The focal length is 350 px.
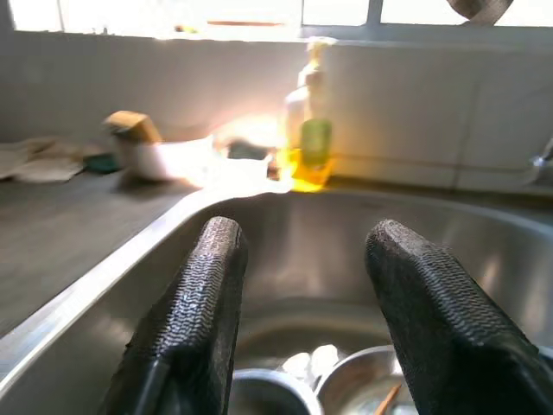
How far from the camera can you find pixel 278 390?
0.994 feet

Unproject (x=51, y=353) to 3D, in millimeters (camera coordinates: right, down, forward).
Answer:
(-129, 86, 199)

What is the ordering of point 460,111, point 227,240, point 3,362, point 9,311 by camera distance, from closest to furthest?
point 227,240 < point 3,362 < point 9,311 < point 460,111

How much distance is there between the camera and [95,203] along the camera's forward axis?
402 millimetres

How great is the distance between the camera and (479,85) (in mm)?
462

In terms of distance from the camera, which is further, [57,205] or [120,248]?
[57,205]

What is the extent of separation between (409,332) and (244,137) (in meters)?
0.50

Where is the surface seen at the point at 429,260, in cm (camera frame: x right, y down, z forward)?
(3.2, 1.2, 7.3)

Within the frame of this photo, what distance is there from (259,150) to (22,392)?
41.2 centimetres

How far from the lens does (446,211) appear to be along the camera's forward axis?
1.490 feet

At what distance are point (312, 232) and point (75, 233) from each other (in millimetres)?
287

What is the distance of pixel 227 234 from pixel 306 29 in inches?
22.00

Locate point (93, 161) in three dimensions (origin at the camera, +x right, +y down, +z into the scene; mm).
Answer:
(-286, -65, 541)

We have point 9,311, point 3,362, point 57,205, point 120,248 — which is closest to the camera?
point 3,362

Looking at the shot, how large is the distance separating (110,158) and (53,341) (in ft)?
1.35

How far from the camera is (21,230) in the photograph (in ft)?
1.09

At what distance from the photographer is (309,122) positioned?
0.45 m

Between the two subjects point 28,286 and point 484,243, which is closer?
point 28,286

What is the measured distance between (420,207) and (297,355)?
25.1 centimetres

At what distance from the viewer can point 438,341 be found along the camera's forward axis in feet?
0.21

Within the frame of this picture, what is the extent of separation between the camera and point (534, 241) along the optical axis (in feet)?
1.31

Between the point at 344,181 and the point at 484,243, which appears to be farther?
the point at 344,181

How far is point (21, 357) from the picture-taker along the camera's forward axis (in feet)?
0.60
